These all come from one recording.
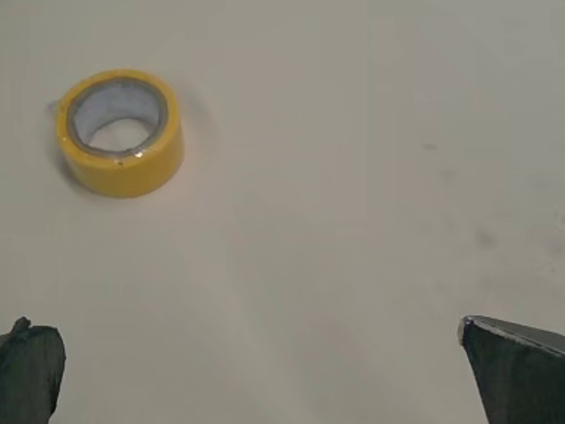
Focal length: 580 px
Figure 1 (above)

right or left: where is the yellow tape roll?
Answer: left
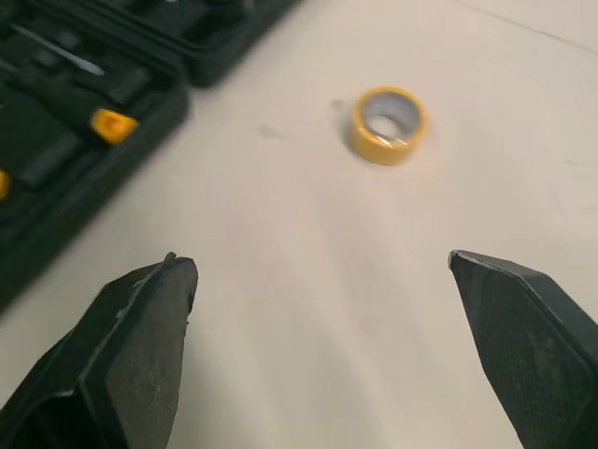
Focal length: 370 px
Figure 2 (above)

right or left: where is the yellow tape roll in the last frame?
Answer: right
